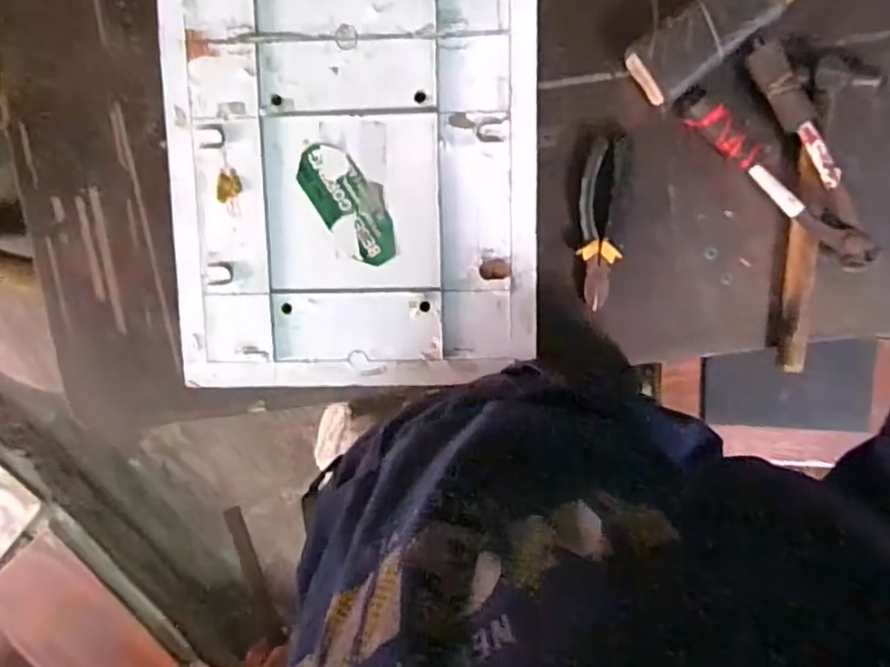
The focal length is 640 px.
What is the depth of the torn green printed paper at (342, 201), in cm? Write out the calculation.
Edge pixels: (302, 151), (396, 254)
Physical size across the line of sight ≈ 12.6 cm
Apparent size = √((396 − 302)² + (254 − 151)²) = 139 px
Distance = focal length × physical size ÷ apparent size = 640 × 12.6 ÷ 139 = 58.0 cm
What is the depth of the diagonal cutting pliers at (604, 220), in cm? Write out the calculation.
Edge pixels: (612, 128), (593, 312)
Physical size across the line of sight ≈ 16.8 cm
Apparent size = √((612 − 593)² + (312 − 128)²) = 185 px
Distance = focal length × physical size ÷ apparent size = 640 × 16.8 ÷ 185 = 58.1 cm
